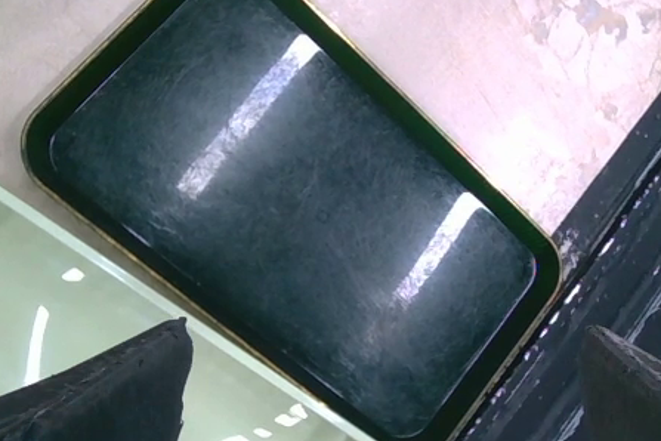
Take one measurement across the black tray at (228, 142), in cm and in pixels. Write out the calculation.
True size ≈ 31.9 cm
Opposite edges: (114, 36), (483, 391)
Size in pixels = sqrt((483 - 114)^2 + (391 - 36)^2) = 512 px
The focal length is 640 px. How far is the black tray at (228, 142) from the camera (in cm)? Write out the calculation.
Depth = focal length * true size / size in pixels = 640 * 31.9 / 512 = 39.9 cm
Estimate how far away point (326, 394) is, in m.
0.41
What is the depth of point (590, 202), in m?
0.48
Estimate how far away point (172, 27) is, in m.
0.38
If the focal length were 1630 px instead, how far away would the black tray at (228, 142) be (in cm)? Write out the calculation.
Depth = focal length * true size / size in pixels = 1630 * 31.9 / 512 = 101.6 cm
